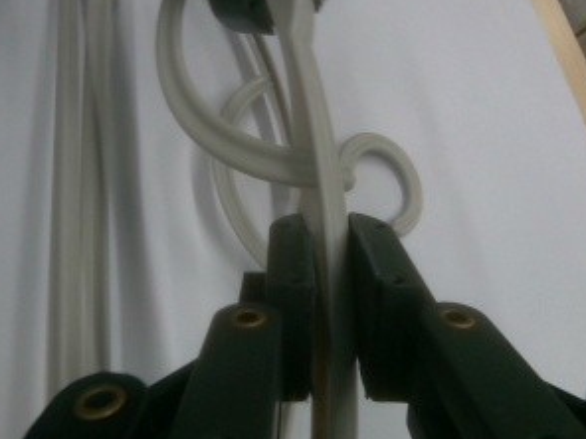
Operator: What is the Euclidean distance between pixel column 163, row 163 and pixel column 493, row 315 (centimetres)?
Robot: 21.0
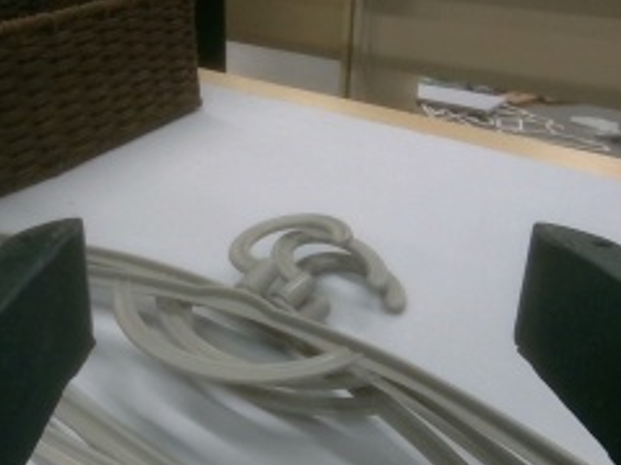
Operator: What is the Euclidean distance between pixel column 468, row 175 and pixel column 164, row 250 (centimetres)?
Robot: 24.5
